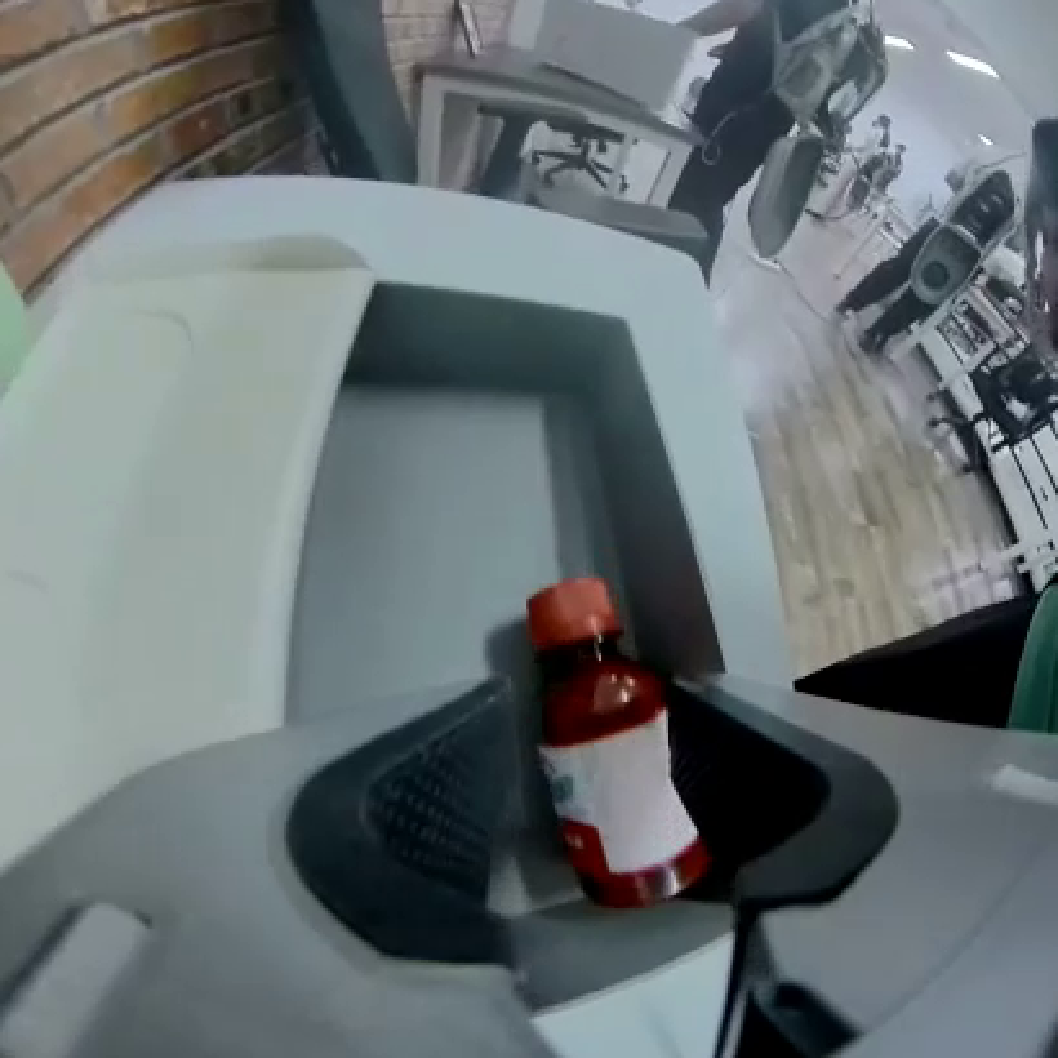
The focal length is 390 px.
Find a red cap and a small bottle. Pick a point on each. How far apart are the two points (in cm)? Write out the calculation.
Red cap: pixel (568, 612), depth ≈ 12.6 cm
Small bottle: pixel (636, 847), depth ≈ 9.1 cm
Gap in the image plane ≈ 6.8 cm
Depth gap = 12.6 - 9.1 = 3.5 cm
Total distance = sqrt(gap in the image plane^2 + depth gap^2) = sqrt(6.8^2 + 3.5^2) = 7.6 cm
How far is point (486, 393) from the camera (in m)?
0.196
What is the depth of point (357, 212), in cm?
25.1
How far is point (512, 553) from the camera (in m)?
0.163
